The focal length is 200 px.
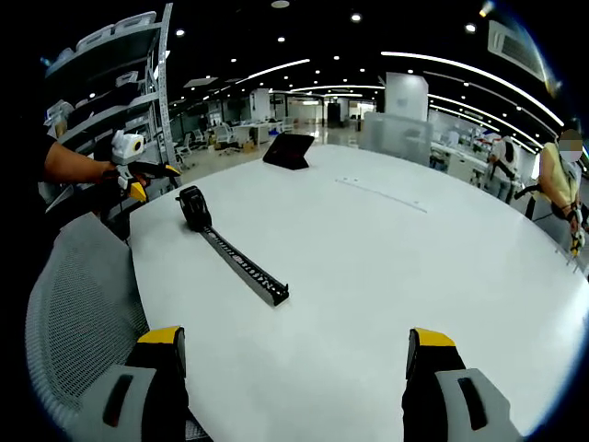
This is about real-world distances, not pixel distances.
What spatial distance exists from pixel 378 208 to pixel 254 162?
1.819ft

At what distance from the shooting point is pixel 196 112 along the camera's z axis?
4582mm

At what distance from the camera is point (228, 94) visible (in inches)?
188.31

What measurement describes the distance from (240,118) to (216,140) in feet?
5.028

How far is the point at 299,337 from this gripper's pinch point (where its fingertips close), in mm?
88

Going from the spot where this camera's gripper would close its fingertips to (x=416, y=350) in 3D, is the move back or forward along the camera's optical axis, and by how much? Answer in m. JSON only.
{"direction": "back", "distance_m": 0.048}

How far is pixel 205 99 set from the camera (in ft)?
15.098

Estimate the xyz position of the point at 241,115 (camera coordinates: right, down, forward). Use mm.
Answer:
(-1778, -3805, 5245)

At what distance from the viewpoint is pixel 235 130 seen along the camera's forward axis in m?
4.221

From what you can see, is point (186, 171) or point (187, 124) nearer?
point (186, 171)

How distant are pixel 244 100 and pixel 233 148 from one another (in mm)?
2423

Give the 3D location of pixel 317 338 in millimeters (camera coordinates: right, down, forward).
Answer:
(22, 115, 194)

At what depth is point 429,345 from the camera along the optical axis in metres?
0.076

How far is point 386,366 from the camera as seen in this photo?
15.7 centimetres

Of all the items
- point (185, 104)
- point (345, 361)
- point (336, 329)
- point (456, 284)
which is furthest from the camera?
point (185, 104)

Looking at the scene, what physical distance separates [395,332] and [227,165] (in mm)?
3574

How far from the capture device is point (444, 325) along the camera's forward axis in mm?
180

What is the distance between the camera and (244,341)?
0.624ft

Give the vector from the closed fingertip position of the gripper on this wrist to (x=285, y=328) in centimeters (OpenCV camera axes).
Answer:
(-1.7, 4.6, 8.0)

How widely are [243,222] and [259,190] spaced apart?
16.0 centimetres

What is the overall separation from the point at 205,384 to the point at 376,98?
6.367 metres

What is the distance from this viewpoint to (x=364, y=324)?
203 mm

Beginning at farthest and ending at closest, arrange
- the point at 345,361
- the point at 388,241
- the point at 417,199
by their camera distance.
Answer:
the point at 417,199, the point at 388,241, the point at 345,361

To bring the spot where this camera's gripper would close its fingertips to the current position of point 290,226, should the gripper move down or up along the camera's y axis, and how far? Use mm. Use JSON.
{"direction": "up", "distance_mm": 75}

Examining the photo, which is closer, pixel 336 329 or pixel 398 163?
pixel 336 329

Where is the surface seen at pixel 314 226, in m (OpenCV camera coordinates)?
(0.032, -0.014, 0.365)

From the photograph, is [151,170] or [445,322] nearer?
[445,322]
